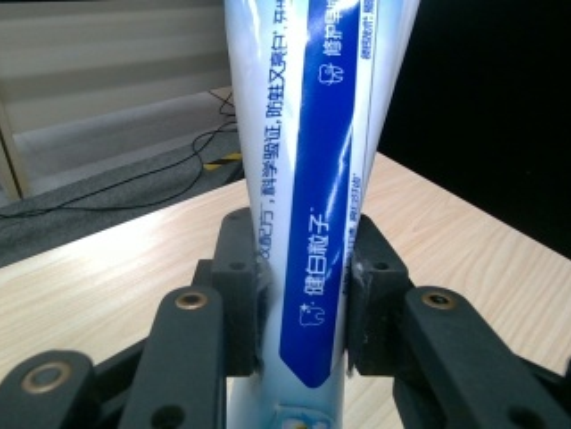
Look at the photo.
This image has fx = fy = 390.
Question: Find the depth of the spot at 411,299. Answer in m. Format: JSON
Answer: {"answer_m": 0.075}

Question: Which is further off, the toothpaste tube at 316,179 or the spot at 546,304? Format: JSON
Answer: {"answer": "spot at 546,304"}

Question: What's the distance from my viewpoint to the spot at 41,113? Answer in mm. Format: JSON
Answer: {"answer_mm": 1266}

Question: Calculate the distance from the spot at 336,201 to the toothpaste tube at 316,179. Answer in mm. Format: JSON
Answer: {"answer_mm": 6}

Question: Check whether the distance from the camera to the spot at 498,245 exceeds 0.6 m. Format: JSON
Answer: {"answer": false}

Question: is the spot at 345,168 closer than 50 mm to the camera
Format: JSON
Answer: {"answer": false}

